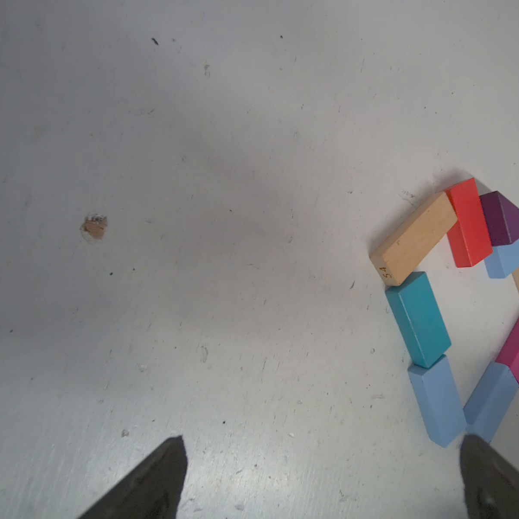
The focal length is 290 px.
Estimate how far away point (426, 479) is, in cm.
23.2
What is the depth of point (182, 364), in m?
0.153
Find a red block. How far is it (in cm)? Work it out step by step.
Position in the image: (467, 225)
Endpoints: (455, 185), (476, 264)
Apparent size = sqrt((476 - 455)^2 + (264 - 185)^2) = 82 px
Physical size ≈ 6.2 cm
Distance = focal length * physical size / apparent size = 290 * 6.2 / 82 = 21.9 cm
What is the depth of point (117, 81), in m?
0.142
